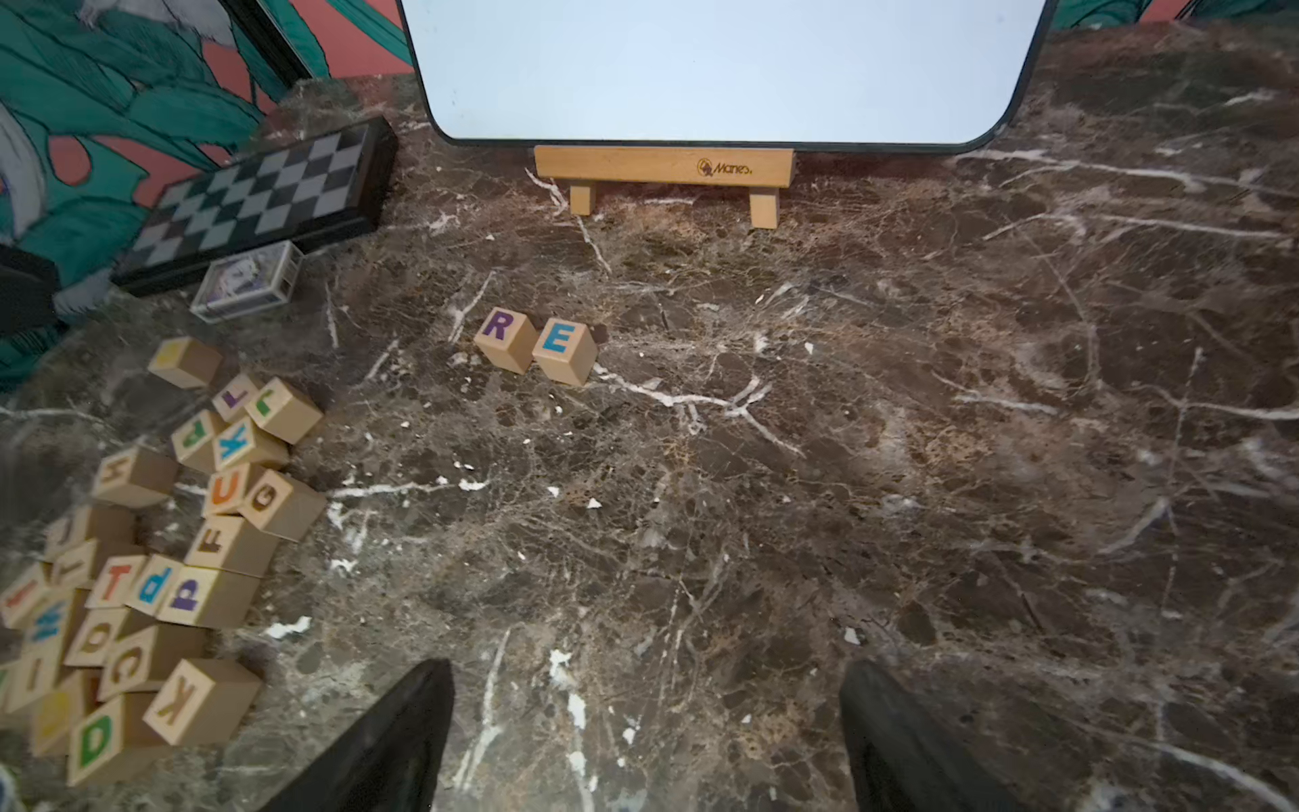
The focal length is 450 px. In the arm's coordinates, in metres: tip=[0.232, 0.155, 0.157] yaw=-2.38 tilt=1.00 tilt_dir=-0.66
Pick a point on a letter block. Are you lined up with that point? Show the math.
Letter block: at (200, 706)
Spot straight below the gripper: (714, 692)
Gap right in the image ≈ -0.269 m
Gap up in the image ≈ -0.009 m
Image right, in the arm's axes = (cos(yaw), sin(yaw)) = (cos(-2.38), sin(-2.38)) = (-0.724, -0.690)
Image up, in the arm's axes = (-sin(yaw), cos(yaw)) = (0.690, -0.724)
Move = gap right × image right + gap up × image up = -0.269 × (-0.724, -0.690) + (-0.009) × (0.690, -0.724) = (0.189, 0.192) m
New position = tip + move = (0.232, 0.155) + (0.189, 0.192) = (0.421, 0.347) m
Distance to move = √(0.189² + 0.192²) = 0.269 m
Lined up (within 0.02 m)? 0.269 ≥ 0.02, so no
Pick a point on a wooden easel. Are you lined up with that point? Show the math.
Wooden easel: at (760, 170)
Spot straight below the gripper: (714, 692)
Gap right in the image ≈ 0.055 m
Gap up in the image ≈ 0.282 m
Image right, in the arm's axes = (cos(yaw), sin(yaw)) = (cos(-2.38), sin(-2.38)) = (-0.724, -0.690)
Image up, in the arm's axes = (-sin(yaw), cos(yaw)) = (0.690, -0.724)
Move = gap right × image right + gap up × image up = 0.055 × (-0.724, -0.690) + 0.282 × (0.690, -0.724) = (0.155, -0.242) m
New position = tip + move = (0.232, 0.155) + (0.155, -0.242) = (0.387, -0.087) m
Distance to move = √(0.155² + (-0.242)²) = 0.287 m
Lined up (within 0.02 m)? 0.287 ≥ 0.02, so no
